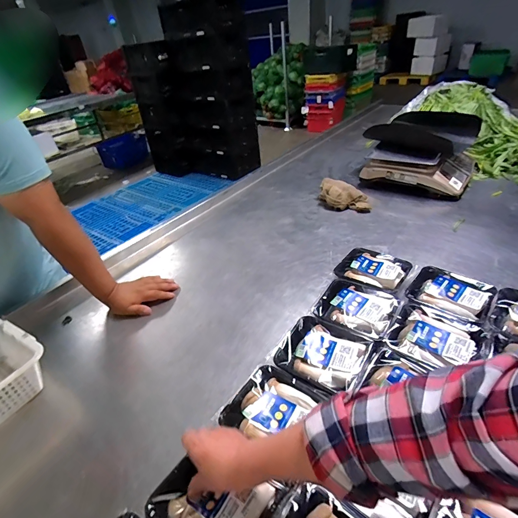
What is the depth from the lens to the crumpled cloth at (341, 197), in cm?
112.9
